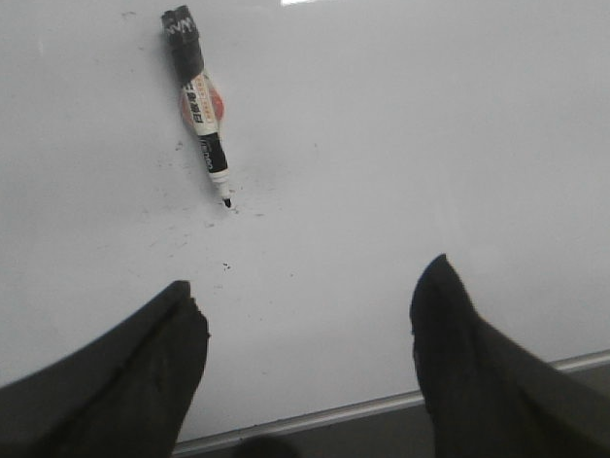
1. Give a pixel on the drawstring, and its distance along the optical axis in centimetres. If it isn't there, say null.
null
2. Do you have the marker in sight? (yes/no)
yes
3. Depth reading at the point at (154, 430) (centimetres)? Just the number.
9.1
